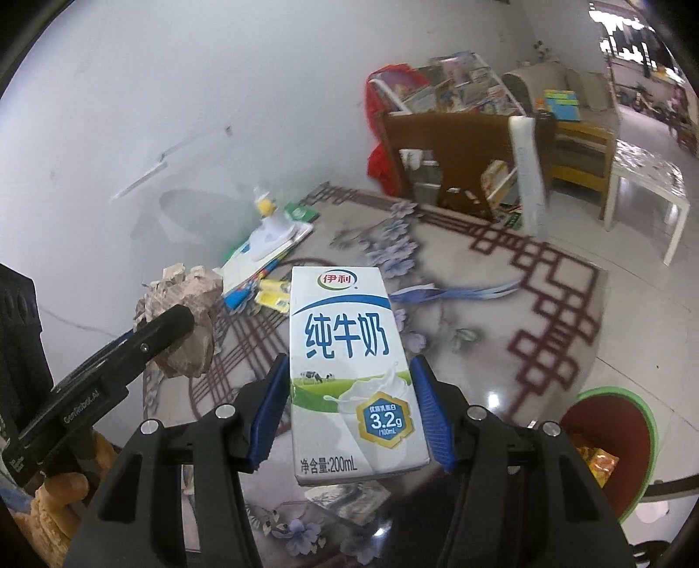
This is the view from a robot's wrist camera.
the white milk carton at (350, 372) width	4.9 centimetres.
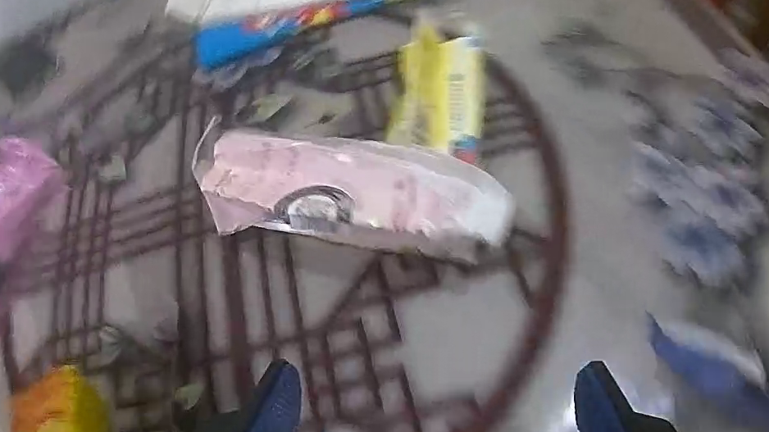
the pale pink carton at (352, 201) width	5.2 centimetres.
